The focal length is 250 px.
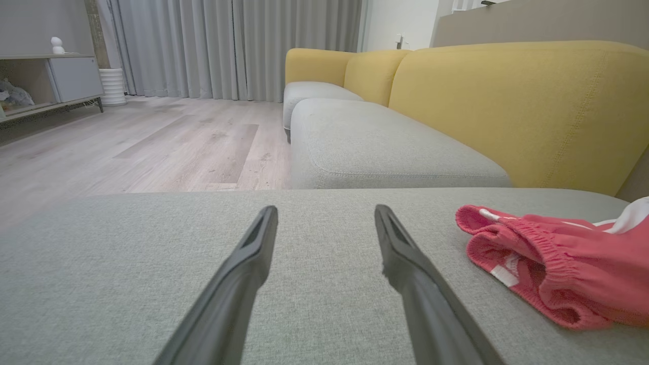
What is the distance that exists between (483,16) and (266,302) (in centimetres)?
161.5

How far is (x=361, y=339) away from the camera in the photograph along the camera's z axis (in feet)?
0.553

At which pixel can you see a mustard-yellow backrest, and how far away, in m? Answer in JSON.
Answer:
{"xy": [507, 101], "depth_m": 0.711}

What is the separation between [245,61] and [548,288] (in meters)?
3.656

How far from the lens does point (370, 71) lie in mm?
1815

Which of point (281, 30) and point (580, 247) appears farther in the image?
point (281, 30)

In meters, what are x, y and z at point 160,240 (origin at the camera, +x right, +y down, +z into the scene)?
(-0.168, 0.048, 0.250)

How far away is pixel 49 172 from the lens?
3.692 feet

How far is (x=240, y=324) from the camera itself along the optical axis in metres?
0.065

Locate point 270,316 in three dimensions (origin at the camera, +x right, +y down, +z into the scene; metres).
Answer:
(-0.039, 0.090, 0.180)

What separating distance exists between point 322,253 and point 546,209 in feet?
1.215

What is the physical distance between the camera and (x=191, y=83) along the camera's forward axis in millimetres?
3158

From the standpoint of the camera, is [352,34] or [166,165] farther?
[352,34]

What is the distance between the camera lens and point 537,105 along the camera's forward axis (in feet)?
2.043

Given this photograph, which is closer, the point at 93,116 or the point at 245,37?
the point at 93,116

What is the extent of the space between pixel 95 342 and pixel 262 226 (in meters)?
0.169

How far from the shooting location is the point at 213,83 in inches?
125.87

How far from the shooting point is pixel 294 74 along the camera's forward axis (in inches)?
100.82
